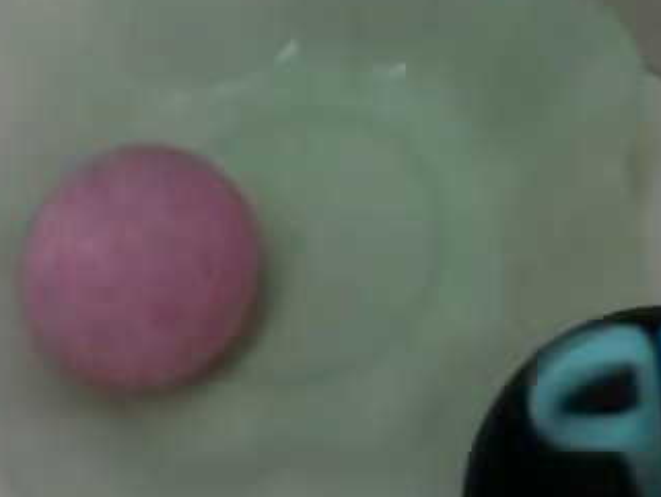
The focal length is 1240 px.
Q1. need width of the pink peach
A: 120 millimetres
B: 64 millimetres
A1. B

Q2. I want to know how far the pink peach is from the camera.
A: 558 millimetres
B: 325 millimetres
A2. B

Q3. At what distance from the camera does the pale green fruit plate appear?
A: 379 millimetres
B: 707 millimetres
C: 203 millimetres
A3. A

